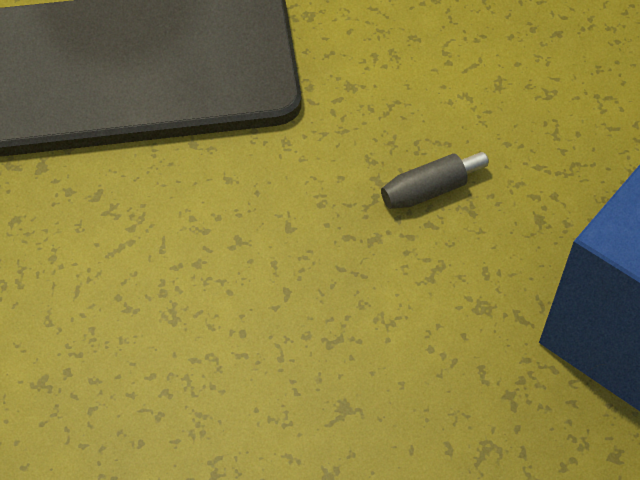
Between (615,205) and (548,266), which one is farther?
(548,266)

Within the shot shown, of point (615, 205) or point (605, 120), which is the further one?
point (605, 120)

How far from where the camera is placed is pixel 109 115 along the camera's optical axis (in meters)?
0.368

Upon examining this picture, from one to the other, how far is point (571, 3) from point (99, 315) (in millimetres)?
224

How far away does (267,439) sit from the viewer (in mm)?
306

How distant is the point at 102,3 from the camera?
40.1 cm

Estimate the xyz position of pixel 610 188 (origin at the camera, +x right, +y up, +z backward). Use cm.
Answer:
(10.2, 1.8, -35.7)

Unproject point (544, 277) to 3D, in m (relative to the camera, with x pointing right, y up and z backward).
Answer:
(0.074, -0.012, -0.337)

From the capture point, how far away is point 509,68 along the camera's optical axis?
1.279ft

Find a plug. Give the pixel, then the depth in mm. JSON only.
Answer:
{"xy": [431, 180], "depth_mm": 346}

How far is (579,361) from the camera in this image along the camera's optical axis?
1.027 feet

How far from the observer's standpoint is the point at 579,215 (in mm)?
351

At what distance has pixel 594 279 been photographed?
28.0 cm

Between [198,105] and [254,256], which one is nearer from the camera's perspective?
[254,256]

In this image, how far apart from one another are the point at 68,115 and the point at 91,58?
2.9cm

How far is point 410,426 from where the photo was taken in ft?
1.010

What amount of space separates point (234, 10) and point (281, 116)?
5.6 centimetres

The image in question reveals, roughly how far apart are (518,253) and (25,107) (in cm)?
18.4
